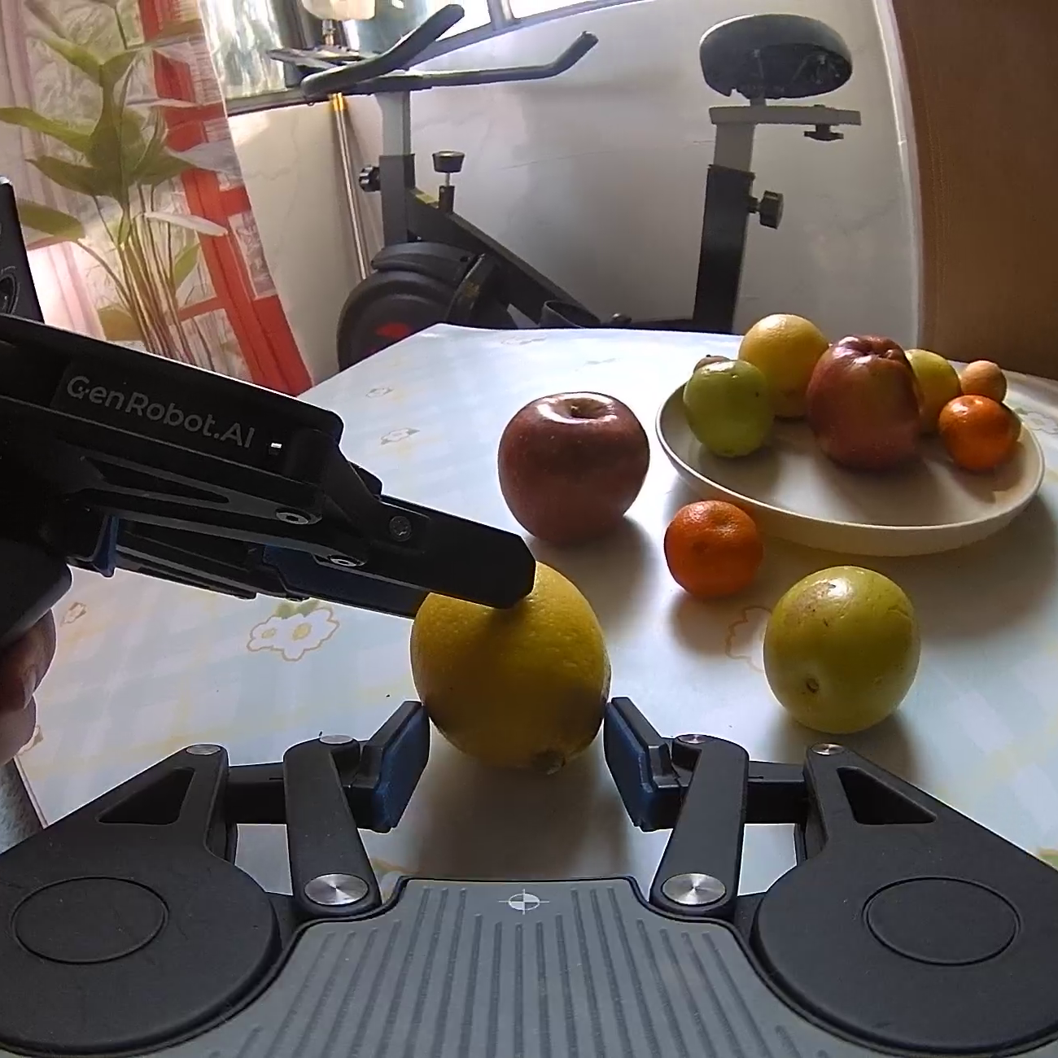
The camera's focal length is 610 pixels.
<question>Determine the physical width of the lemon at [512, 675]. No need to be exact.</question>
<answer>4 cm</answer>
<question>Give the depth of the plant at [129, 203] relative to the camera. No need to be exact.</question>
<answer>59 cm</answer>
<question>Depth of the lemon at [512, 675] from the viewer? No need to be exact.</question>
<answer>12 cm</answer>
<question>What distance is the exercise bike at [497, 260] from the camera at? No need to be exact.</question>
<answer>93 cm</answer>
